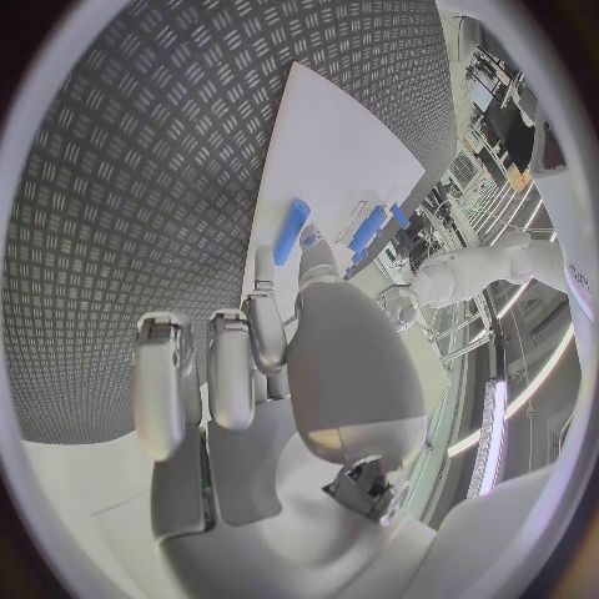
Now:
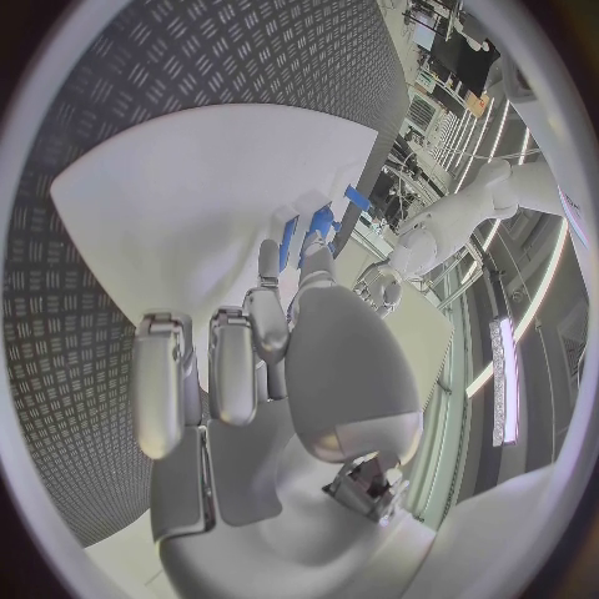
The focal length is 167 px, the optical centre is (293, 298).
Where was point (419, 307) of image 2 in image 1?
[423, 351]
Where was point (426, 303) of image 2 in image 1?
[429, 350]
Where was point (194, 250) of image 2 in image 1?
[311, 177]
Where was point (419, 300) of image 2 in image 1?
[424, 344]
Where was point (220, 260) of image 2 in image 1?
[316, 198]
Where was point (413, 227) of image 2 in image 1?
[436, 263]
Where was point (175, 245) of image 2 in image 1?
[307, 164]
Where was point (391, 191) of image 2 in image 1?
[420, 233]
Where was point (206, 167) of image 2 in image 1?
[342, 132]
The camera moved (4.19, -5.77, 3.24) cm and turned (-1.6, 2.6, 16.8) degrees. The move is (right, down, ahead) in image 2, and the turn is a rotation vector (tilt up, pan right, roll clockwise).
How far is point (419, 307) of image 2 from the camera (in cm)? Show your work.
In image 1: (423, 351)
Lens distortion: too large to triangulate
Depth by eye ~ 106.5 cm
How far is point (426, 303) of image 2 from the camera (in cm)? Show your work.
In image 1: (429, 350)
Lens distortion: too large to triangulate
Depth by eye ~ 107.1 cm
